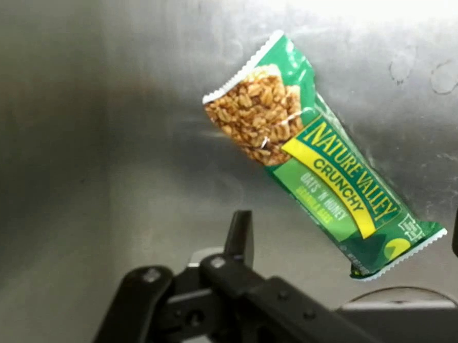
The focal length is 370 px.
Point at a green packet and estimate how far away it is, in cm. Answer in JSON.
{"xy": [269, 111], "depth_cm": 17.3}
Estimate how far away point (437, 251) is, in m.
0.226
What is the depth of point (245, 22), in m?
0.172
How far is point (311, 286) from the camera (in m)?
0.231
